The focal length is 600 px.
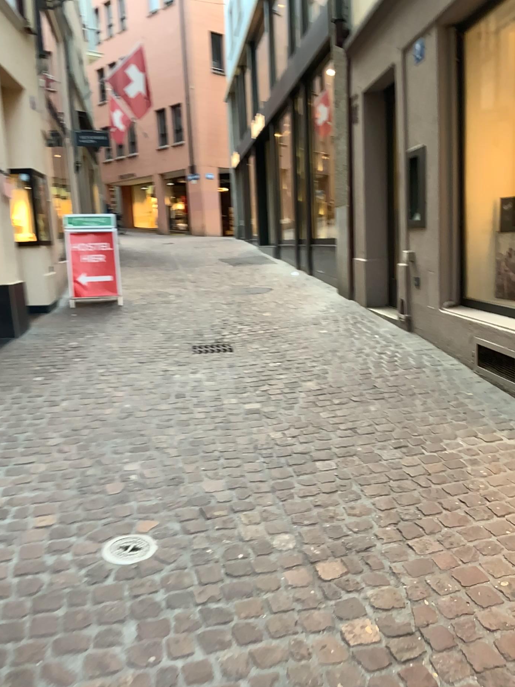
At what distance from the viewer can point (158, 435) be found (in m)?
3.41

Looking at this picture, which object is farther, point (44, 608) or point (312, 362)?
point (312, 362)

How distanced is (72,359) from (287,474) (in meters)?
2.70

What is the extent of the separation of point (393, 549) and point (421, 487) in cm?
50

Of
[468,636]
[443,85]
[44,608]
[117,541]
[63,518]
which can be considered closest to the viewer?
[468,636]

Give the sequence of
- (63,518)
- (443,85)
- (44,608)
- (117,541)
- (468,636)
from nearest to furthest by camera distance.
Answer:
(468,636) → (44,608) → (117,541) → (63,518) → (443,85)

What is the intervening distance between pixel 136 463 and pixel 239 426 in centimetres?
70

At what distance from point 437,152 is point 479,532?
3190 millimetres

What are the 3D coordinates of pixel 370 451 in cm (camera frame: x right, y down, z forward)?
(58, 56, 308)

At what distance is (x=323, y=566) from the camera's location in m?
2.17

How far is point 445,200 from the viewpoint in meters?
4.61

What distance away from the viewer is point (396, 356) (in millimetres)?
4797

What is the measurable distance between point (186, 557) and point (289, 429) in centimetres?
133

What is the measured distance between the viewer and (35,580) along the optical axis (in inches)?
82.5

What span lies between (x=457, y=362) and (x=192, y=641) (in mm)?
3358

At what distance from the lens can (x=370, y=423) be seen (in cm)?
345

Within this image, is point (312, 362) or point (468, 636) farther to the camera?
point (312, 362)

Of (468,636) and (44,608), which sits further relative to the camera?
(44,608)

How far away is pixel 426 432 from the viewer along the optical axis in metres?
3.27

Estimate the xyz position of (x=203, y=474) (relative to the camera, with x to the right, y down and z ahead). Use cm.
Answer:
(-26, 64, 292)

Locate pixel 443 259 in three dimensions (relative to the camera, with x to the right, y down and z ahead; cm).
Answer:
(147, -66, 470)

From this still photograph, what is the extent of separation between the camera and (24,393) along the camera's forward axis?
4.18m

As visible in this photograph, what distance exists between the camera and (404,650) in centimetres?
176
